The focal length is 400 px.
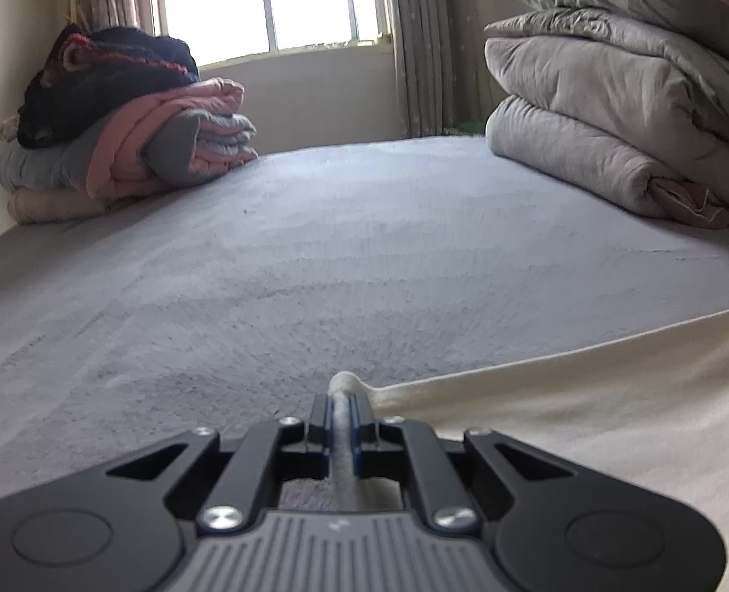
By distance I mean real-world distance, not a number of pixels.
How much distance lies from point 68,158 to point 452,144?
1.015m

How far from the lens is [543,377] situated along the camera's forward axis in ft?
0.607

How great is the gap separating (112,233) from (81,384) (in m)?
0.489

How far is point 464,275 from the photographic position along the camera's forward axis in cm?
33.7

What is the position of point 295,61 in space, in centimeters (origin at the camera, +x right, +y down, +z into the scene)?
(-37.2, -133.9, 195.7)

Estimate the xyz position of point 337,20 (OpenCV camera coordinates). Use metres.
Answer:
(-0.134, -1.696, 2.015)

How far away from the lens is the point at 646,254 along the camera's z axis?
350mm

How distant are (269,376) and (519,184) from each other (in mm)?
560

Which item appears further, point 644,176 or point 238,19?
point 238,19

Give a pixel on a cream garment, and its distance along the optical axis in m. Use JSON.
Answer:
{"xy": [582, 412], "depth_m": 0.169}

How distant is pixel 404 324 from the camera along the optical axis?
0.275m

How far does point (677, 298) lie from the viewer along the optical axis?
270 mm

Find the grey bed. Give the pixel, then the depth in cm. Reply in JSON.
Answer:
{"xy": [290, 263], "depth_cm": 38.6}

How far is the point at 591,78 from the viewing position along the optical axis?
49.7 cm

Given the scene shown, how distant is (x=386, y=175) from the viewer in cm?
74.6

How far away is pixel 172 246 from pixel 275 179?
0.401m

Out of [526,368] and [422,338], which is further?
[422,338]

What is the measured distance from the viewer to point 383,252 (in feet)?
1.294

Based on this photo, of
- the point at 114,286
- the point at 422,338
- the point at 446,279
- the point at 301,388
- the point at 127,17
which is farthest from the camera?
the point at 127,17
